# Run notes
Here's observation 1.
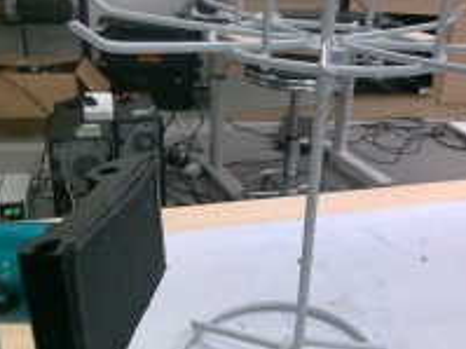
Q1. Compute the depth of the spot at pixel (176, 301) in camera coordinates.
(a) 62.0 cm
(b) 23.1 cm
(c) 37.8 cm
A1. c

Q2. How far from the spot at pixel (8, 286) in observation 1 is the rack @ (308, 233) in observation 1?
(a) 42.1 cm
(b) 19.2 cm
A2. b

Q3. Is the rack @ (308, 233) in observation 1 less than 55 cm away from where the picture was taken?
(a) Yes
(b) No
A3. a

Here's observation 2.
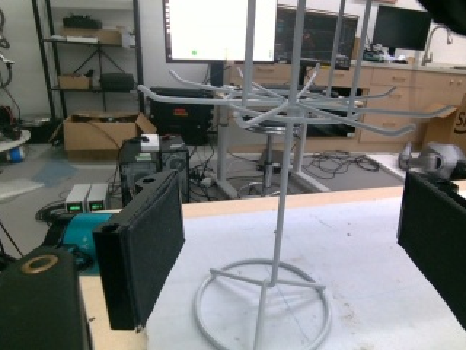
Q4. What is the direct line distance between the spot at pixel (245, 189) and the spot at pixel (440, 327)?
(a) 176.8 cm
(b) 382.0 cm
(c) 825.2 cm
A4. a

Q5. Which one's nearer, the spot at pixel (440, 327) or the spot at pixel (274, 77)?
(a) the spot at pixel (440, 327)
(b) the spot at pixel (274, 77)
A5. a

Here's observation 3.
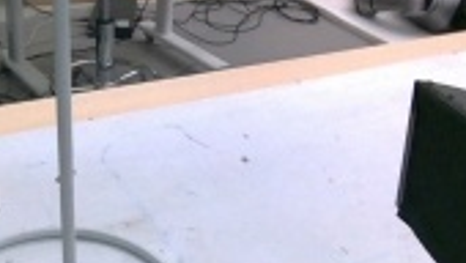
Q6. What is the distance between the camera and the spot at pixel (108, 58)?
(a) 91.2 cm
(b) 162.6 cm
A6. b

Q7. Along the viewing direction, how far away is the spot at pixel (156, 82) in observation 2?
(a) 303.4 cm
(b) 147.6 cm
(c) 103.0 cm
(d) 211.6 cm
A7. a

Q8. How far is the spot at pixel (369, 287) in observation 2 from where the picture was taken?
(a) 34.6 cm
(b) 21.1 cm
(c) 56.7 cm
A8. a

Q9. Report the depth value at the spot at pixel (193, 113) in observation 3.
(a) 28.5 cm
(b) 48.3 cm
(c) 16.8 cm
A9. b

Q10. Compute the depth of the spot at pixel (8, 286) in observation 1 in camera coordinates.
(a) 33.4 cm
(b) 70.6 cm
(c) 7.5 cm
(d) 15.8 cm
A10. c

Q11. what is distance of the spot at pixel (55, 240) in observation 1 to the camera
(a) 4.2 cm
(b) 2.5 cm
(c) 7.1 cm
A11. c

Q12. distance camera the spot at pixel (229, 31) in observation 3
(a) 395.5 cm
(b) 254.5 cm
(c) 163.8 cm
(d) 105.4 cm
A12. b

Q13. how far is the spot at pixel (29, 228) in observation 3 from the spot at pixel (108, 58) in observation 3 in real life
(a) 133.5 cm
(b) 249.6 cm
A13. a

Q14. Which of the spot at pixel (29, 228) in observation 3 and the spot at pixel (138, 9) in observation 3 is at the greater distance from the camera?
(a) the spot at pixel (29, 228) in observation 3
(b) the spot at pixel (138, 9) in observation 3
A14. b

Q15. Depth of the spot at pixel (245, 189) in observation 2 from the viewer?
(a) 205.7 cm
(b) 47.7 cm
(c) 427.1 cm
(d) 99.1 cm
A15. a

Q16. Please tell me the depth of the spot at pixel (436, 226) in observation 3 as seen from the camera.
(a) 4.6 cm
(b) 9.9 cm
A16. b

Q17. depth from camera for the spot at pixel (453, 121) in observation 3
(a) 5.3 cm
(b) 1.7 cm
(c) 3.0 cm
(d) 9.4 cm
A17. d

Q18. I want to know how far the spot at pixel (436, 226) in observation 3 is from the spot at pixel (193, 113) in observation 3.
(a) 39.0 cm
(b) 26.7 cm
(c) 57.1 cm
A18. a

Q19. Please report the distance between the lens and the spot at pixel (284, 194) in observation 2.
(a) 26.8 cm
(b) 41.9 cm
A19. a

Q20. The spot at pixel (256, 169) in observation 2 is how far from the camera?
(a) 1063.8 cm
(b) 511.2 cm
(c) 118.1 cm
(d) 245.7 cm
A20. d

